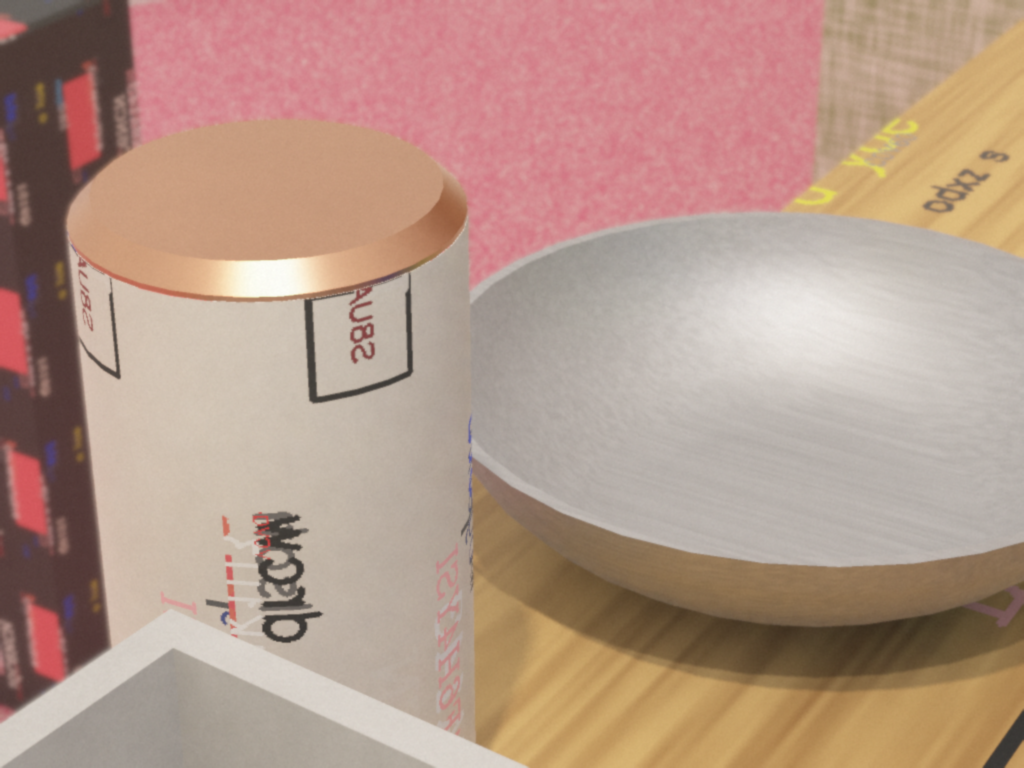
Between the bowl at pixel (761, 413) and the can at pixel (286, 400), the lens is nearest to the can.
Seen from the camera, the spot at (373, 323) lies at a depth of 35.3 centimetres.
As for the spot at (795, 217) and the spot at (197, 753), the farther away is the spot at (795, 217).
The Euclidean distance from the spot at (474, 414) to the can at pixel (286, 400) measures 14.9 centimetres.
